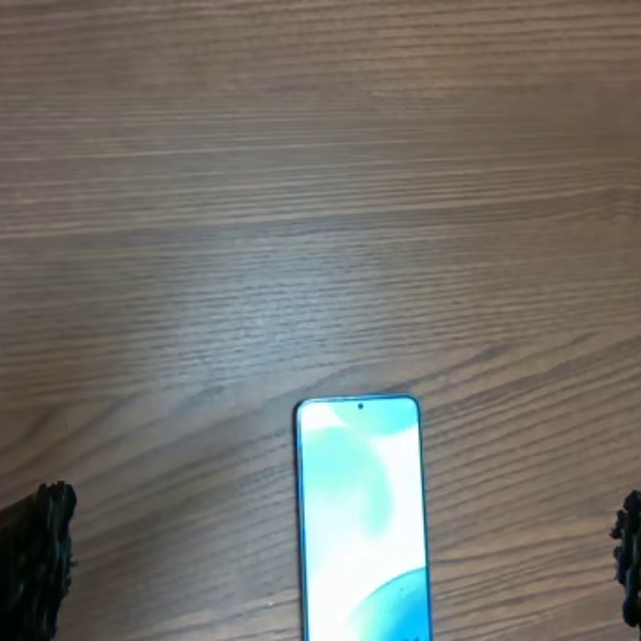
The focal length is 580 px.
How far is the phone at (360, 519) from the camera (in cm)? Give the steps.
True span: about 7.4 cm
Opposite edges: (299, 522), (423, 517)
Span in pixels = sqrt((423 - 299)^2 + (522 - 517)^2) = 124 px
Depth = focal length * true span / span in pixels = 580 * 7.4 / 124 = 34.6 cm
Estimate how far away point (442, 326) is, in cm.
36.9
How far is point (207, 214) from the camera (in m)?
0.333
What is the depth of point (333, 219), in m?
0.355
